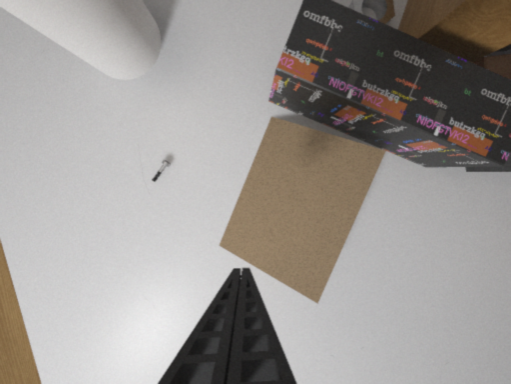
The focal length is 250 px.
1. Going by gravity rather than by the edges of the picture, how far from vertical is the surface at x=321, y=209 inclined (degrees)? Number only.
64
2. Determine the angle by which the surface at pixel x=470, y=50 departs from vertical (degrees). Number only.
0
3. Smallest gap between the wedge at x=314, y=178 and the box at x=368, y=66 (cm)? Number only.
1.1
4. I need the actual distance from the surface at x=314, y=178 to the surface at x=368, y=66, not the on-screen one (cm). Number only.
8.7
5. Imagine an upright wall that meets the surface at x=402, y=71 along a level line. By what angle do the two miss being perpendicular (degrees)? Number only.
0
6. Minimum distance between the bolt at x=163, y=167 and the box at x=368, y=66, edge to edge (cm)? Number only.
10.4
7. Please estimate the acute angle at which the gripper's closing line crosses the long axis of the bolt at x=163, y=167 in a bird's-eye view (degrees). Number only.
50
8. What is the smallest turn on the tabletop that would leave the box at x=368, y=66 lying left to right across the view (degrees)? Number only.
22
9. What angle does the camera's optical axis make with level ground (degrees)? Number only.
85
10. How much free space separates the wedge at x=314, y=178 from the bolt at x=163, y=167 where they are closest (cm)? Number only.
6.7
